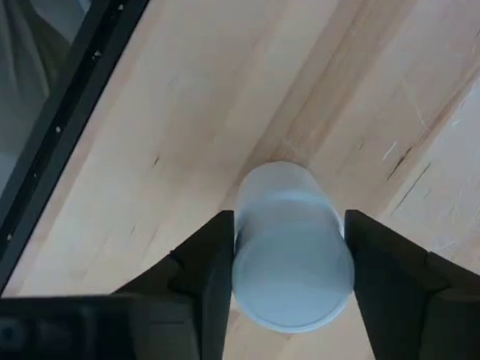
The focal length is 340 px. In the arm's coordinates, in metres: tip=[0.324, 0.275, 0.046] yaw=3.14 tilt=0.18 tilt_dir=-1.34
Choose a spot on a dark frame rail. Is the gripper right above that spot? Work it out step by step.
Dark frame rail: at (58, 132)
Where the gripper would land: (296, 228)
Offset right in the picture ≈ -0.108 m
Offset up in the picture ≈ 0.028 m
Picture right, in the arm's axes = (cos(yaw), sin(yaw)) = (cos(3.14), sin(3.14)) = (-1.000, 0.002)
Picture up, in the arm's axes = (-sin(yaw), cos(yaw)) = (-0.002, -1.000)
Move = offset right * picture right + offset up * picture up = -0.108 * (-1.000, 0.002) + 0.028 * (-0.002, -1.000) = (0.108, -0.028) m
Goal = tip + move = (0.324, 0.275) + (0.108, -0.028) = (0.432, 0.247) m
Length of the move = sqrt(0.108^2 + (-0.028)^2) = 0.112 m
Lined up (within 0.02 m)? 0.112 >= 0.02, so no
